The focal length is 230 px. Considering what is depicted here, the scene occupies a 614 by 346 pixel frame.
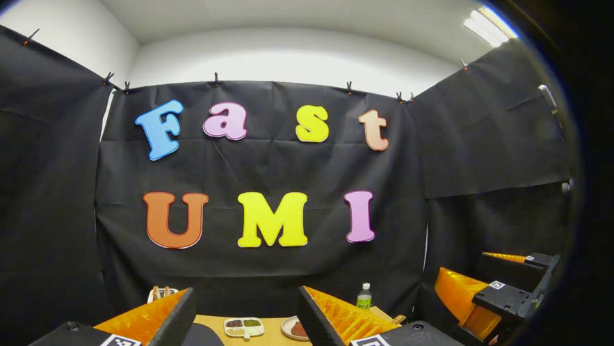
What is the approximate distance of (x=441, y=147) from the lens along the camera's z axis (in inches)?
40.85

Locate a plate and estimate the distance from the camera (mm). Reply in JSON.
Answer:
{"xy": [294, 327], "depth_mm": 656}

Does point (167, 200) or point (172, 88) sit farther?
point (172, 88)

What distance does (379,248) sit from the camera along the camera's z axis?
100.7 cm

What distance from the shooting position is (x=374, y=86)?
1.241 meters

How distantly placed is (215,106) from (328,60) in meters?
0.993

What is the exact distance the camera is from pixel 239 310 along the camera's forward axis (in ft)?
2.663

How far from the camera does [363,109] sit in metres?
1.172

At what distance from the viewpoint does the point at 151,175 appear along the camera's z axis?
889 mm

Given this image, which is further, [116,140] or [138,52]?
[138,52]

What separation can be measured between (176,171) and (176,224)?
293mm

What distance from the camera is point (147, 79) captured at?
1.219 meters

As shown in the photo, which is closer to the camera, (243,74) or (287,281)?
(287,281)

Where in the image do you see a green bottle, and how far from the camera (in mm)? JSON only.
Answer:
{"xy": [364, 295], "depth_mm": 721}

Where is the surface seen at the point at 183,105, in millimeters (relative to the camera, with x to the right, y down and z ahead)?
(-642, -440, 1022)

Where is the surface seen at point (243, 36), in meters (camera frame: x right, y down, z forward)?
(-0.434, -1.321, 1.483)

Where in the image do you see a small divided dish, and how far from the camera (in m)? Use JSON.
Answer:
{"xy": [243, 325], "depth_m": 0.634}

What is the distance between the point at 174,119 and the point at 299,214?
852 mm

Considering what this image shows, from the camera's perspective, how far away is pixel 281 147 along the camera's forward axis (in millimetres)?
1077

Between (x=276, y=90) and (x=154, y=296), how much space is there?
1.245m

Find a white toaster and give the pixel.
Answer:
[160, 293]
